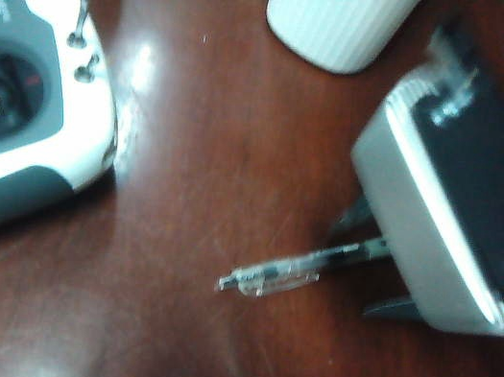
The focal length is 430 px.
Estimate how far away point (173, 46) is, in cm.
28.9
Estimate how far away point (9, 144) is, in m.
0.181
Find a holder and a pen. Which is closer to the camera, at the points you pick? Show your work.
Holder: at (336, 33), depth ≈ 27.3 cm
Pen: at (274, 274), depth ≈ 23.7 cm
Compare the depths: 23.7 < 27.3
Answer: pen
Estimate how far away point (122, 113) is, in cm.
26.1
